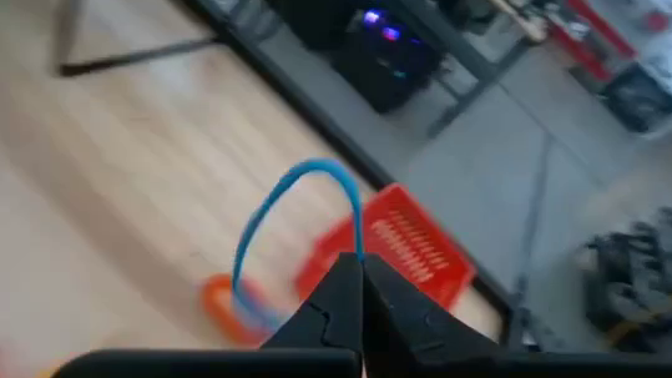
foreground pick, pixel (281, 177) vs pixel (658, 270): pixel (281, 177)
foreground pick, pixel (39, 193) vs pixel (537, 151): pixel (39, 193)
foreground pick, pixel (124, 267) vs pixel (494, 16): pixel (124, 267)
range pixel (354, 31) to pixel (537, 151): 2.2 m
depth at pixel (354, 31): 2.3 m
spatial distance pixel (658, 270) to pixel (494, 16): 1.8 m
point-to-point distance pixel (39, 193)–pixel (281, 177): 0.2 m
